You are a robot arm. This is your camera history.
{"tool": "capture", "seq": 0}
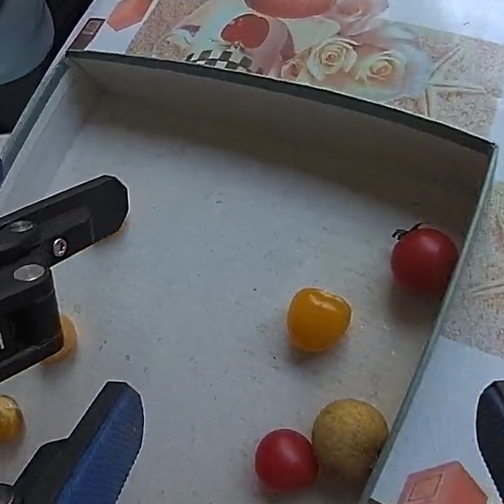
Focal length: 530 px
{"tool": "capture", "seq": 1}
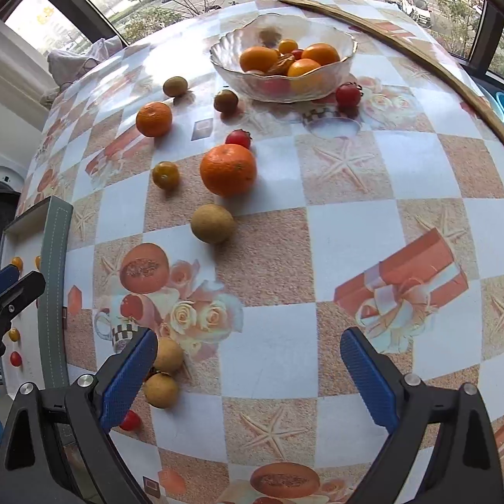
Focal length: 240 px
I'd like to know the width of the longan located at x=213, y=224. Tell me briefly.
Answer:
Around 1.1 in across.
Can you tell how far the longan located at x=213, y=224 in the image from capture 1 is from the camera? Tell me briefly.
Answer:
5.7 in from the camera.
